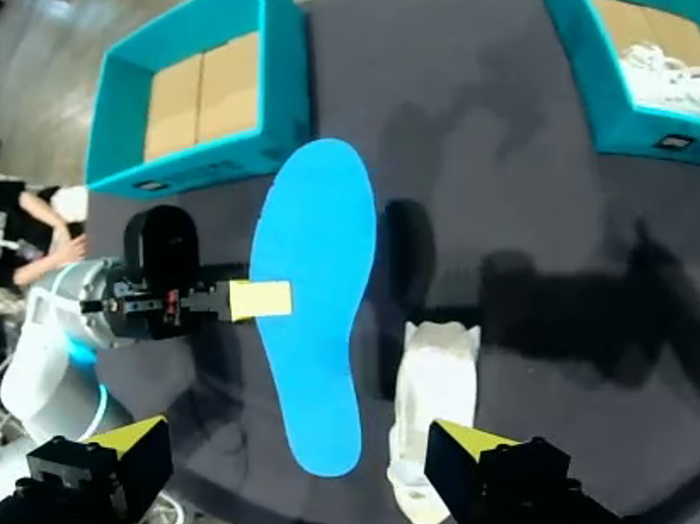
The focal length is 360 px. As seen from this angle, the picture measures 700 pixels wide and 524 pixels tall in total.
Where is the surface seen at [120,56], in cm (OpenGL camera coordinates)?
(-42.4, 41.9, -51.0)

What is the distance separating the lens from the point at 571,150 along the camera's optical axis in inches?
15.70

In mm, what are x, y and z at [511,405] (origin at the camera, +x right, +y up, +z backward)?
(218, -180, -410)

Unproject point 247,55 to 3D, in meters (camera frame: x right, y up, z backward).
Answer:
(-0.166, 0.372, -0.542)

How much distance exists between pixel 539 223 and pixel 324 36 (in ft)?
1.41

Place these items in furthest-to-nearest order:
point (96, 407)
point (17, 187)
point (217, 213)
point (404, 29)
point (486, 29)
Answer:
point (17, 187) > point (217, 213) > point (404, 29) > point (486, 29) > point (96, 407)

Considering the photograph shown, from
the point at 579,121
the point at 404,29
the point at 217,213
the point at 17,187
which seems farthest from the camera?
the point at 17,187

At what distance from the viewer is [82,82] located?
1931mm

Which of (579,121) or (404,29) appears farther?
(404,29)

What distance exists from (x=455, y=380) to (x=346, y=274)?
223 millimetres

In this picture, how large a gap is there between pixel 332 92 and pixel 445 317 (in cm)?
35.9

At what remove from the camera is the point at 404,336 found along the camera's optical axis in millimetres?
460

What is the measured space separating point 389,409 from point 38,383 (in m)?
0.43

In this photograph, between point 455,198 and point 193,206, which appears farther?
point 193,206

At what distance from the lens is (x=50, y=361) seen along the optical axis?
253 mm

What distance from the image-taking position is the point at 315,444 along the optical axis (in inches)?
9.89

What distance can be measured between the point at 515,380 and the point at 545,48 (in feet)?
1.55

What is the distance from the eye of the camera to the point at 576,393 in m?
0.38

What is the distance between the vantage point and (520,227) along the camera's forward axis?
0.42 meters

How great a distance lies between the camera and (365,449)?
467mm

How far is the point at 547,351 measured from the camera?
0.40 m

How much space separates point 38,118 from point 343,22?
341.4 centimetres

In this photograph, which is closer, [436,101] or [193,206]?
[436,101]
